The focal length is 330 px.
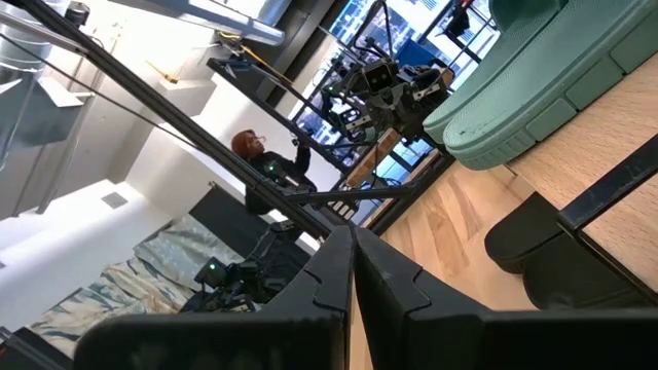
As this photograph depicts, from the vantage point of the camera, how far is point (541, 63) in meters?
0.212

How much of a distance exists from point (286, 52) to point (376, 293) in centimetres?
452.7

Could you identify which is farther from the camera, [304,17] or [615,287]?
[304,17]

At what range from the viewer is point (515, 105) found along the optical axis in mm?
200

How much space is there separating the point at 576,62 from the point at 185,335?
21.9 cm

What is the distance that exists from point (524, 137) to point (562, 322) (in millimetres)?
187

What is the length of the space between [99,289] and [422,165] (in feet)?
10.174

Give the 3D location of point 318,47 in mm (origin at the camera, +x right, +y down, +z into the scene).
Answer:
(-125, -1707, 4164)

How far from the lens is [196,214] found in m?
3.569

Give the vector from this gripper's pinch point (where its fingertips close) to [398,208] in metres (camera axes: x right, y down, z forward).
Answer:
(0.154, 0.035, 0.684)

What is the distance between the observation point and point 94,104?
3080mm

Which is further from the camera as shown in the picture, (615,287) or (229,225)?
(229,225)

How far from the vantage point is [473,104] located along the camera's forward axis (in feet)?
0.867

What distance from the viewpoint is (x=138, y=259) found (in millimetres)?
3216

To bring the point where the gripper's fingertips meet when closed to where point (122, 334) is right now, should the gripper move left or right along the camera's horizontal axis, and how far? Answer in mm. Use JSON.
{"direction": "left", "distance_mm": 33}

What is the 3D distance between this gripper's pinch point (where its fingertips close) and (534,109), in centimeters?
14.5

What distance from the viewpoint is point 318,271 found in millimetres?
74

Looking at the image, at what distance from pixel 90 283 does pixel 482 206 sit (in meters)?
3.471

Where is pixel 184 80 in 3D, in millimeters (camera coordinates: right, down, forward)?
(-1615, -1176, 3760)

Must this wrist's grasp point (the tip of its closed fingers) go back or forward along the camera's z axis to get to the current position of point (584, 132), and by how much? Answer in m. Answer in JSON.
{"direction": "forward", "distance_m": 0.062}

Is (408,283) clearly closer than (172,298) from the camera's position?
Yes

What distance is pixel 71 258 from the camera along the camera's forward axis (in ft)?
9.953

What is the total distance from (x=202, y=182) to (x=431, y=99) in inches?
143.31

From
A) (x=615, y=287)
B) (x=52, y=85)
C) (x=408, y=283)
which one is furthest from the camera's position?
(x=52, y=85)

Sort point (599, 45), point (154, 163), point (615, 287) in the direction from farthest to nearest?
point (154, 163)
point (615, 287)
point (599, 45)

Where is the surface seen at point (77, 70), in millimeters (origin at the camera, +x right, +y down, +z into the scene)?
(-2064, -947, 2739)

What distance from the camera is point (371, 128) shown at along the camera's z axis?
1.970 feet
